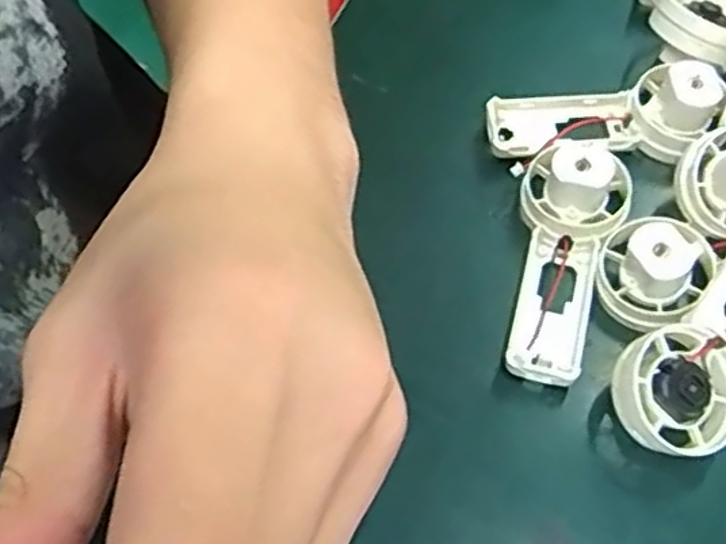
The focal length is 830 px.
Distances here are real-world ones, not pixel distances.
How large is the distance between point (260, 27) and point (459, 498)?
6.31 inches

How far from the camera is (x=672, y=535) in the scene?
0.26 meters

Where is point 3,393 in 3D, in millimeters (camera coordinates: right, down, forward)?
(-96, 32, 223)

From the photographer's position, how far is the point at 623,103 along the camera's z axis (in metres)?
0.32

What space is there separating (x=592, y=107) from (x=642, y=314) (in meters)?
0.09

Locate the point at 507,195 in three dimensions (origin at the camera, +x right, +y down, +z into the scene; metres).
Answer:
(0.055, -0.029, 0.316)

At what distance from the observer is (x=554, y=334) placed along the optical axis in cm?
28.2

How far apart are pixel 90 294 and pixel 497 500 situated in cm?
16.3

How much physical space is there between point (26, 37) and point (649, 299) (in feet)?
0.69

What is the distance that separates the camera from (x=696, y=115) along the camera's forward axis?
31.1 cm

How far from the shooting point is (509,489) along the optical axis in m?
0.27

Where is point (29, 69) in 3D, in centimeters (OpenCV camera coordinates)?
(-9.1, -5.5, 22.9)

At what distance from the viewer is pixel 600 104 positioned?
32.3cm

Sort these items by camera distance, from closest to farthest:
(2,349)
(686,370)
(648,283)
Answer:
(2,349)
(686,370)
(648,283)

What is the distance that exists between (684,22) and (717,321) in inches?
4.75

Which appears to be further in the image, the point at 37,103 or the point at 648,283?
the point at 648,283

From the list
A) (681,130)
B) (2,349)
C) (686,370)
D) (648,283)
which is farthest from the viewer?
(681,130)

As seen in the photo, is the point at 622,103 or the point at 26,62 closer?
the point at 26,62

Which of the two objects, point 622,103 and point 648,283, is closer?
point 648,283

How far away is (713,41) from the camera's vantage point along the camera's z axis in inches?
12.04

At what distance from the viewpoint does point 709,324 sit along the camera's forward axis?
25.6 centimetres

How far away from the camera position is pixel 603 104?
0.32m

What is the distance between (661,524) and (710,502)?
1.7 centimetres
